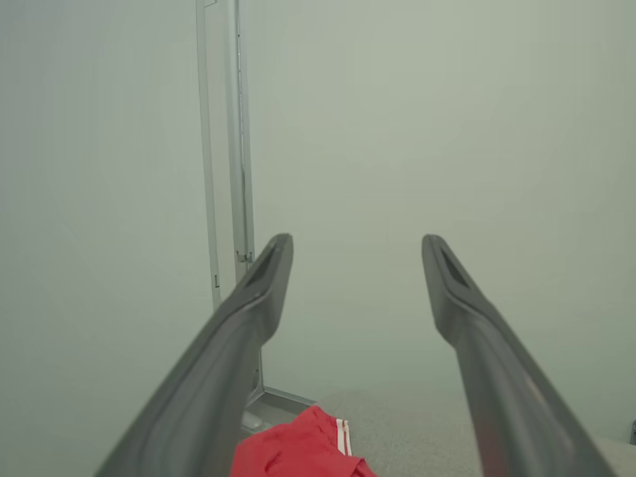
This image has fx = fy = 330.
**Question:** Judging by depth only, is pixel 196,264 nearer to the viewer than pixel 18,228? True or false?
**Answer:** false

**Question:** Quick one: depth of pixel 111,269?
**Answer:** ~67.0 cm

**Question:** How far from pixel 111,269 is pixel 405,324?
**Answer:** ~65.1 cm

**Question:** Is pixel 116,242 or is pixel 405,324 the farther one from the camera?
**Answer:** pixel 405,324

**Question:** How far does the camera sit from pixel 465,234?
**Answer:** ~68.4 cm

**Question:** Measure how far pixel 196,264 and pixel 18,228 are from each other.
**Answer:** ~37.2 cm

**Question:** Pixel 465,234 from pixel 309,75, distance?
**Answer:** ~54.2 cm

